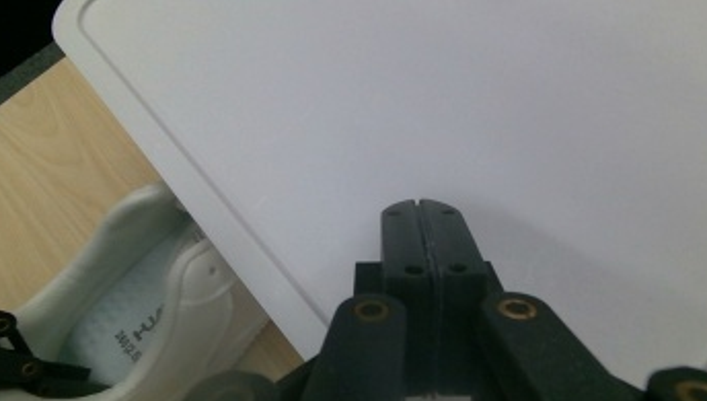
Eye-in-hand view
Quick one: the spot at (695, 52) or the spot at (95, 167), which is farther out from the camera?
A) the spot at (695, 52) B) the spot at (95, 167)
B) the spot at (95, 167)
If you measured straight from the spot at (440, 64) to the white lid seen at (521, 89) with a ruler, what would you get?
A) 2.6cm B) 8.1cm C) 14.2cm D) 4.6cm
A) 2.6cm
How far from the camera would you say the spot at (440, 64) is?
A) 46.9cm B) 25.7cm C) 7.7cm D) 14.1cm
D) 14.1cm
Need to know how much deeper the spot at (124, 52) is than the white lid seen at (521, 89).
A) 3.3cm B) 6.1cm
A) 3.3cm
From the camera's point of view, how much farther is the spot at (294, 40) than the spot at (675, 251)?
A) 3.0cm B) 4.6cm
B) 4.6cm
